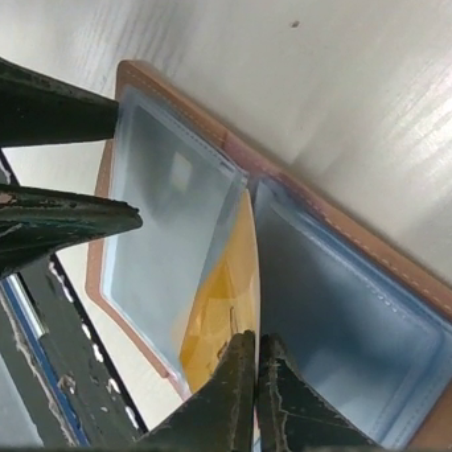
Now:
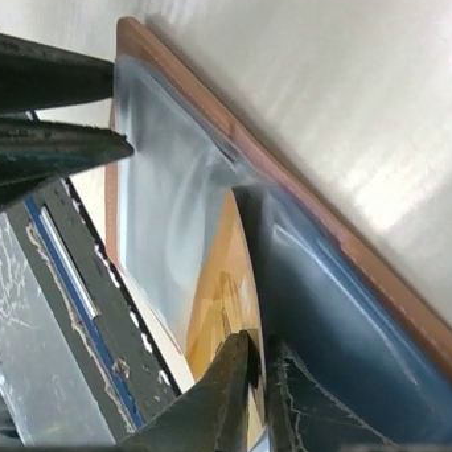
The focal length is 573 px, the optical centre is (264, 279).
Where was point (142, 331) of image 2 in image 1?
[94, 342]
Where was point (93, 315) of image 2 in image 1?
[39, 334]
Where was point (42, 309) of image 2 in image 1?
out of view
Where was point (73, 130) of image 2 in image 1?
moved
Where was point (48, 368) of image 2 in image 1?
out of view
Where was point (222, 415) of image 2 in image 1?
on the gripper
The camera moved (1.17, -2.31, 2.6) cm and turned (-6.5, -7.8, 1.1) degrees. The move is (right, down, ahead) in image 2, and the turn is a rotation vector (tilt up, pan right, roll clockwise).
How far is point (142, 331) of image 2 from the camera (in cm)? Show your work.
Match in image 1: (94, 342)
Lens distortion: small
Without the rotation = (94, 342) rotated by (6.5, 7.8, -1.1) degrees = (177, 278)
Disparity in y = 278 - 331 = -53 px
Pixels from centre = 278 - 279 = -1 px
Depth = (focal length · move down - pixels from centre · move ahead) / disparity = (573 · (-2.31) - (-1) · 2.6) / (-53) = (-1323.63 - (-2.6)) / (-53) = -1321.03 / (-53) = 24.9 cm
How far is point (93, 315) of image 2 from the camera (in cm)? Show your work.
Match in image 1: (39, 334)
Lens distortion: small
Without the rotation = (39, 334) rotated by (6.5, 7.8, -1.1) degrees = (126, 271)
Disparity in y = 271 - 315 = -44 px
Pixels from centre = 271 - 279 = -8 px
Depth = (focal length · move down - pixels from centre · move ahead) / disparity = (573 · (-2.31) - (-8) · 2.6) / (-44) = (-1323.63 - (-20.8)) / (-44) = -1302.83 / (-44) = 29.6 cm
